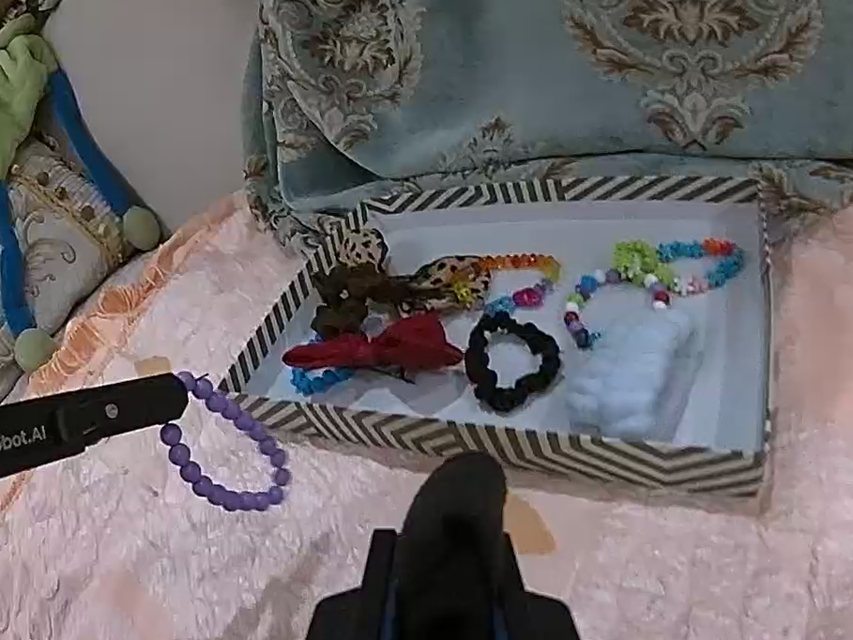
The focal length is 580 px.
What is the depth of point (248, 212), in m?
0.611
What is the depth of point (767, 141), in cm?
33.8
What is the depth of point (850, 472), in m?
0.215
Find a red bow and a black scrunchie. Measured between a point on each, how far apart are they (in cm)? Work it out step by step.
Red bow: pixel (413, 345), depth ≈ 34.2 cm
Black scrunchie: pixel (496, 396), depth ≈ 31.5 cm
Difference across the image ≈ 5.6 cm
Depth difference = 34.2 - 31.5 = 2.7 cm
Straight-line distance = √(difference across the image² + depth difference²) = √(5.6² + 2.7²) = 6.2 cm
